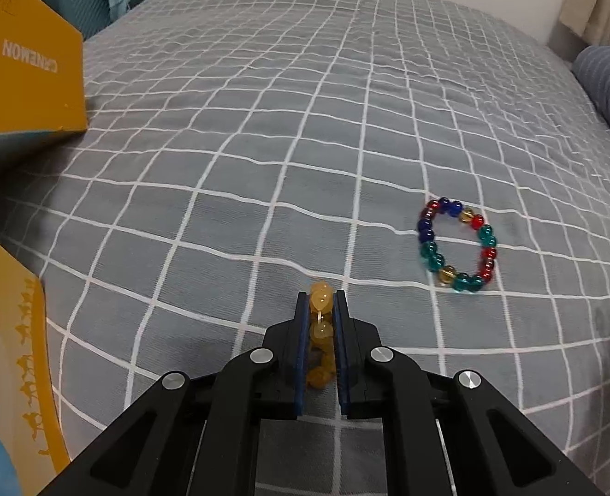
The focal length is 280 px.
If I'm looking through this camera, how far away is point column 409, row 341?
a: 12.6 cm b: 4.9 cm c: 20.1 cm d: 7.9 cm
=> a
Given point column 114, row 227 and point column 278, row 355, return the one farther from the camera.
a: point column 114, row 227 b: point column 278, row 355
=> a
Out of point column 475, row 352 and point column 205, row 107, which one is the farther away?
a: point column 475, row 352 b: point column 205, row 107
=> b
